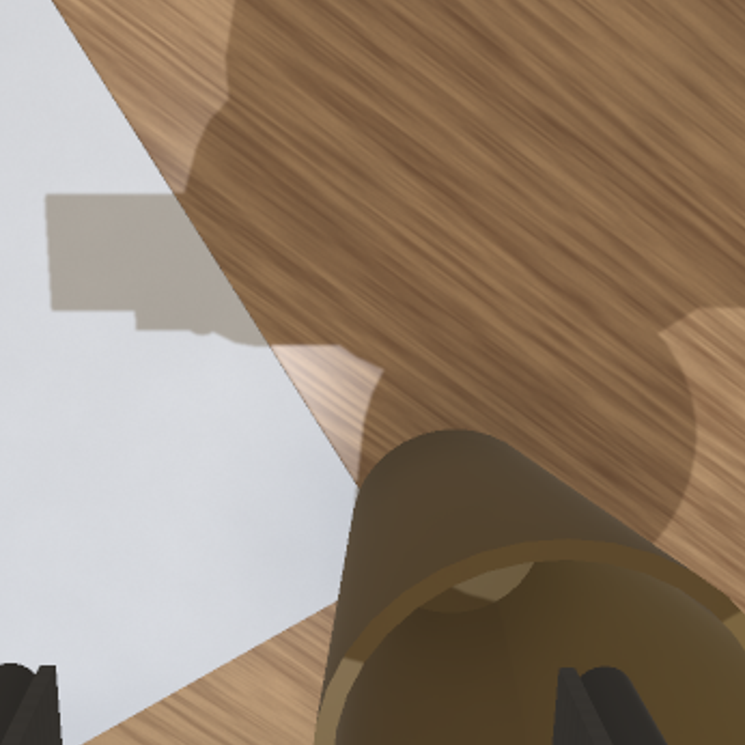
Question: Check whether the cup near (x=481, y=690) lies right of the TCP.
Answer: Yes.

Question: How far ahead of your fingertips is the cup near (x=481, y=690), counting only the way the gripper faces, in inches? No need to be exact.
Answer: 3 inches forward.

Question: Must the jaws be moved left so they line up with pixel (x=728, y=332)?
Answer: No.

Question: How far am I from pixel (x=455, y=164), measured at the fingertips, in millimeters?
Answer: 145 millimeters, roughly.

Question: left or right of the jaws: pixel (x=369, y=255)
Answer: Right, that's it.

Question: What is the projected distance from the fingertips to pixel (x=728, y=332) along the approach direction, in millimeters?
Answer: 129 millimeters more.

